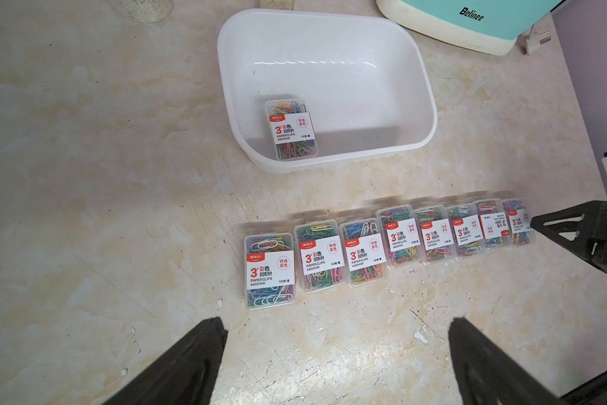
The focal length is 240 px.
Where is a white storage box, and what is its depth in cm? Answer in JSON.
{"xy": [424, 101], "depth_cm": 31.2}
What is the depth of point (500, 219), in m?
0.350
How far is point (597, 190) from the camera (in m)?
0.472
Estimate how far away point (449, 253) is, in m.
0.315
